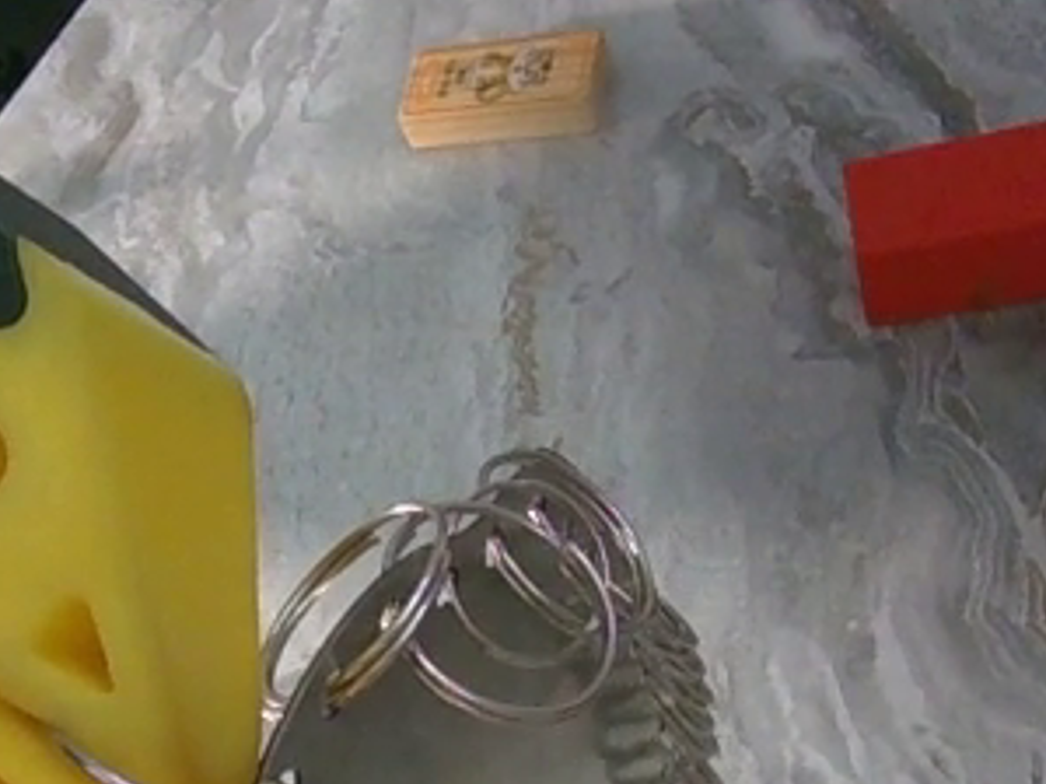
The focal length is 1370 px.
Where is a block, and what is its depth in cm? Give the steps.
Position in the image: (1023, 215)
Opposite edges: (979, 137), (1012, 302)
Size in pixels = √((1012 − 979)² + (302 − 137)²) = 168 px
Physical size ≈ 3.9 cm
Distance from the camera = focal length × physical size ÷ size in pixels = 1370 × 3.9 ÷ 168 = 31.8 cm
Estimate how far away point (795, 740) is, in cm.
29.0
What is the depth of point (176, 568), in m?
0.095
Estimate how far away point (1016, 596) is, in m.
0.288
